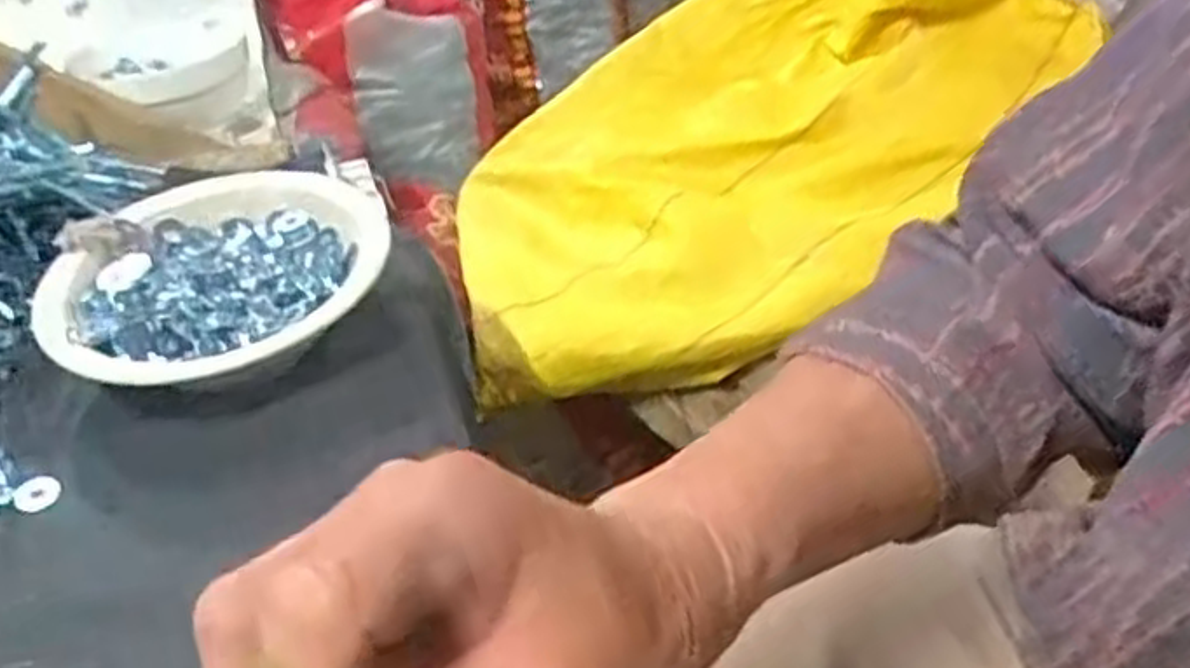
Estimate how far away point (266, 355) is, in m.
0.522
